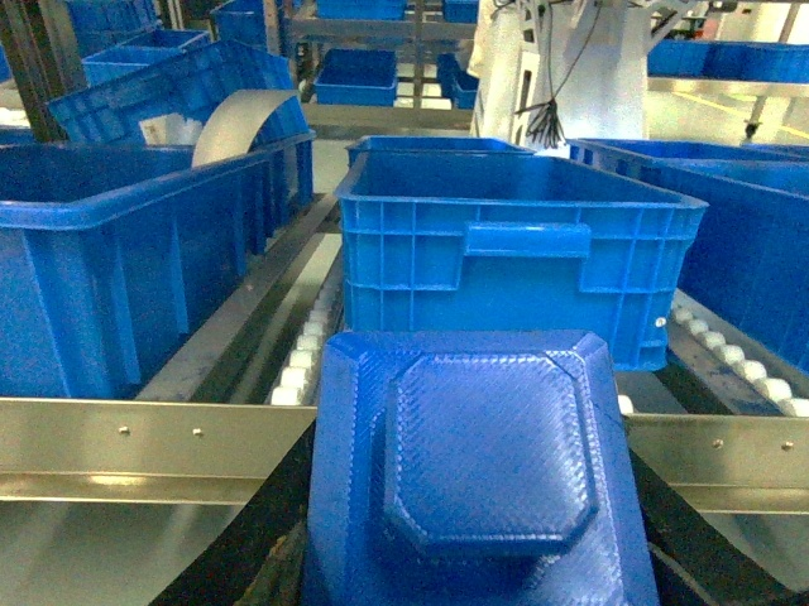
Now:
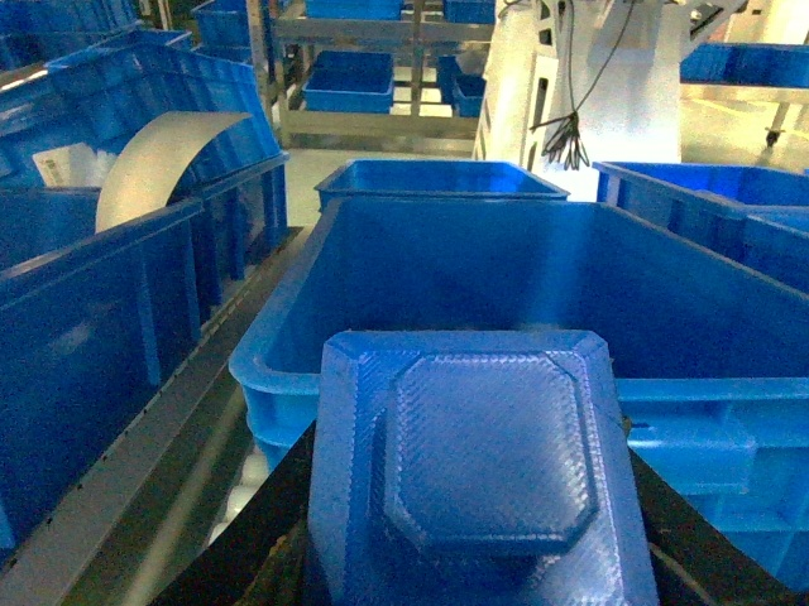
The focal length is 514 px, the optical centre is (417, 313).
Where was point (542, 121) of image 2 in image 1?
[527, 107]
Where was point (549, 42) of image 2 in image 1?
[531, 40]
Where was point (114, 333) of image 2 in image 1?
[225, 229]
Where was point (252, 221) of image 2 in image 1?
[290, 184]
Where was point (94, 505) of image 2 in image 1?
[228, 318]
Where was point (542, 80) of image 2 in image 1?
[527, 72]
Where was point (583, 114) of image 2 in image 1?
[560, 100]
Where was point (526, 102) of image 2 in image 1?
[513, 91]
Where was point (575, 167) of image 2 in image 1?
[554, 146]
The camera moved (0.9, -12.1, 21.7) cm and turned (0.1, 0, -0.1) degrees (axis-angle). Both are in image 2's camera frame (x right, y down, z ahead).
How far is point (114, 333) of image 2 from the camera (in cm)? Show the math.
Match in image 1: (225, 229)
Lens distortion: small
With the camera's turn undone = (225, 229) rotated by (-0.1, 0, 0.1) degrees = (225, 230)
Parallax in x = 225 − 114 = 111 px
Pixels from centre = 225 − 417 = -192 px
Depth = (focal length × move right − pixels from centre × move ahead) / parallax = (514 × 0.9 − (-192) × 21.7) / 111 = (462.6 − (-4166.4)) / 111 = 4629 / 111 = 41.7 cm
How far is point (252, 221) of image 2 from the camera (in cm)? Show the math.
Match in image 1: (290, 184)
Lens distortion: small
With the camera's turn undone = (290, 184) rotated by (-0.1, 0, 0.1) degrees = (290, 185)
Parallax in x = 290 − 252 = 38 px
Pixels from centre = 290 − 417 = -127 px
Depth = (focal length × move right − pixels from centre × move ahead) / parallax = (514 × 0.9 − (-127) × 21.7) / 38 = (462.6 − (-2755.9)) / 38 = 3218.5 / 38 = 84.7 cm
